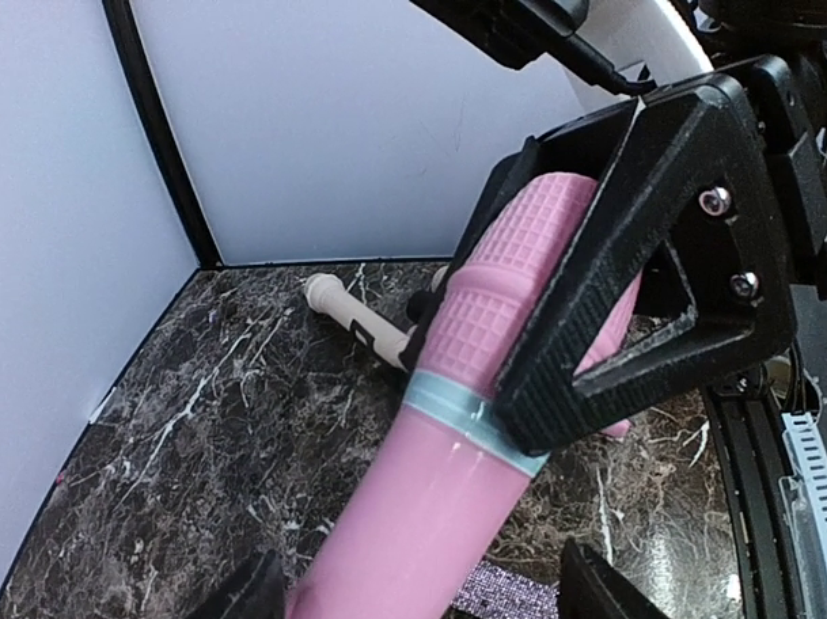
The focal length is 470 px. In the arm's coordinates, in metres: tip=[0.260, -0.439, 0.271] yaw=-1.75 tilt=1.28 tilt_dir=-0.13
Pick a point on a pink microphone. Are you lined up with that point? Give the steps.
Pink microphone: pixel (447, 475)
Spot straight below the gripper: (422, 574)
Offset right in the picture: about 0.008 m
Offset up in the picture: about 0.013 m
Picture right, in the arm's axes = (cos(yaw), sin(yaw)) = (cos(-1.75), sin(-1.75)) = (-0.178, -0.984)
Picture up, in the arm's axes = (-sin(yaw), cos(yaw)) = (0.984, -0.178)
Move = offset right * picture right + offset up * picture up = 0.008 * (-0.178, -0.984) + 0.013 * (0.984, -0.178) = (0.011, -0.010) m
New position = tip + move = (0.260, -0.439) + (0.011, -0.010) = (0.271, -0.449) m
Distance to move = sqrt(0.011^2 + (-0.010)^2) = 0.015 m
Lined up (within 0.02 m)? 0.015 < 0.02, so yes
